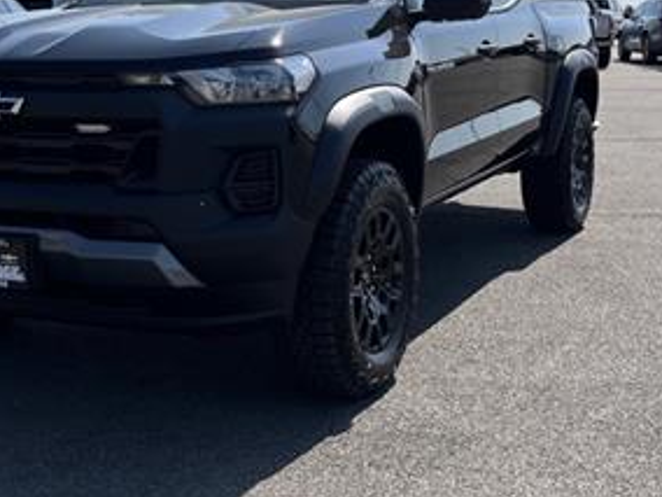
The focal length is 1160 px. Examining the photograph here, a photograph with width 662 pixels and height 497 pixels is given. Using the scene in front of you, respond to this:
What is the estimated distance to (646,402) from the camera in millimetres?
4542

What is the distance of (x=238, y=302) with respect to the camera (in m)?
3.81

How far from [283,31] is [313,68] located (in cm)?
17

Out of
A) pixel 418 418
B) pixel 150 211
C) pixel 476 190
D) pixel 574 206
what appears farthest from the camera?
pixel 476 190

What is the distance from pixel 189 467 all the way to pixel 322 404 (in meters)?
0.72

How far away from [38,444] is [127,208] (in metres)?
0.96

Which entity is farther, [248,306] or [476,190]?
[476,190]

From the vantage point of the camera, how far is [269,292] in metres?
3.86

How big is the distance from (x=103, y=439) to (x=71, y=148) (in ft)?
3.44

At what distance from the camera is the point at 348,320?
13.7 ft

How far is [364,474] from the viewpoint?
3.82 meters

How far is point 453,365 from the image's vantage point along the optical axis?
495 cm

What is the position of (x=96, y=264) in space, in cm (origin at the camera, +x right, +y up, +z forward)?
(-75, -5, 370)

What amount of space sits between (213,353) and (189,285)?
1.45 m

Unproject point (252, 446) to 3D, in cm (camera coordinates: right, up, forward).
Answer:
(-27, -68, 405)

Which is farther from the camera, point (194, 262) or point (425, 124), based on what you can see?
point (425, 124)

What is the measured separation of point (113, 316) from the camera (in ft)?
12.6

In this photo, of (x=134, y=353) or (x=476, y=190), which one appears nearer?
(x=134, y=353)

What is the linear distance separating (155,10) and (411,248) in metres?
1.40

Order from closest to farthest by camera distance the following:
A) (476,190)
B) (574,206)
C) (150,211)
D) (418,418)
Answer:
(150,211) < (418,418) < (574,206) < (476,190)

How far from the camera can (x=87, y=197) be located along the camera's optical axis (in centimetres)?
373

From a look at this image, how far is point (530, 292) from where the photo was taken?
242 inches

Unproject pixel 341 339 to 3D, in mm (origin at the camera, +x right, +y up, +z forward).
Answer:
(33, -317, 4156)
